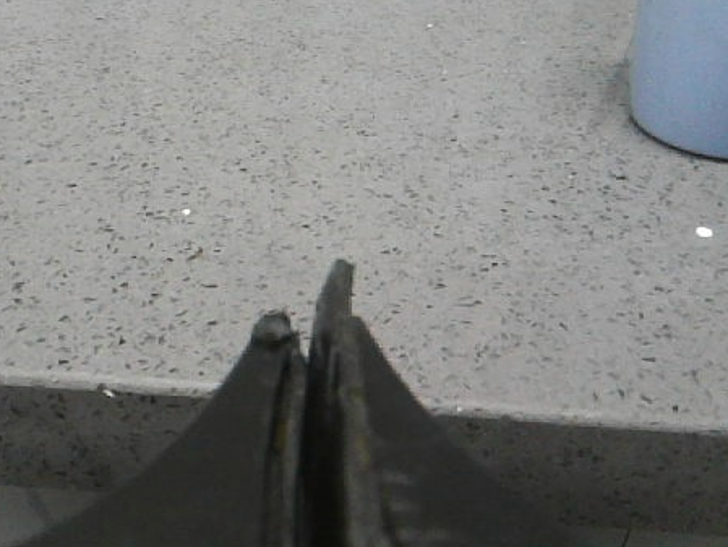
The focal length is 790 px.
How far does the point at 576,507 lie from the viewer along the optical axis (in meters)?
0.200

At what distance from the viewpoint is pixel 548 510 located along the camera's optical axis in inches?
7.99

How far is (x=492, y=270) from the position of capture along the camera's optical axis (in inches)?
9.01

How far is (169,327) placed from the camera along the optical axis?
0.651ft

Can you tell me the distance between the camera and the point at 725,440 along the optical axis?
190 millimetres

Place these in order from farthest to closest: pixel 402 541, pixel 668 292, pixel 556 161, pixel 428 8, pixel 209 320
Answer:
1. pixel 428 8
2. pixel 556 161
3. pixel 668 292
4. pixel 209 320
5. pixel 402 541

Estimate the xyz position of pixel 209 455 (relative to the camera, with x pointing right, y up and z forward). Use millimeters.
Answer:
(-14, -17, 76)

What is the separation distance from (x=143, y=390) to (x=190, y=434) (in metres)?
0.107

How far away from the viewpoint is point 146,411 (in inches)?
7.30

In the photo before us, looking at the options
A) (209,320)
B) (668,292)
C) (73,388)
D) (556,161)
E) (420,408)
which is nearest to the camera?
(420,408)

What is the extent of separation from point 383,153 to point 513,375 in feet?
0.354

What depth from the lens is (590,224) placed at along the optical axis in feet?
0.826

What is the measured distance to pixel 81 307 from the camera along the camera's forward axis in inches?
7.92

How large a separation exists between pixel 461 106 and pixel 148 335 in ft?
0.557

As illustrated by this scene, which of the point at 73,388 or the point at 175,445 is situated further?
the point at 73,388

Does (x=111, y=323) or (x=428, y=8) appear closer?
(x=111, y=323)

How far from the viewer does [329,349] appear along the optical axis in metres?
0.103

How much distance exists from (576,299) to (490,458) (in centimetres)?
5.5

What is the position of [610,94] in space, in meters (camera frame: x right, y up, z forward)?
(0.102, 0.074, 0.333)

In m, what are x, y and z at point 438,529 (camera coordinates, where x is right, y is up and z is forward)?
(0.006, -0.020, 0.066)

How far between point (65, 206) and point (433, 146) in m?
0.128

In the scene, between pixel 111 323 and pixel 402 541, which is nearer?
pixel 402 541

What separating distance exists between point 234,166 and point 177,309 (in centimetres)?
7.3
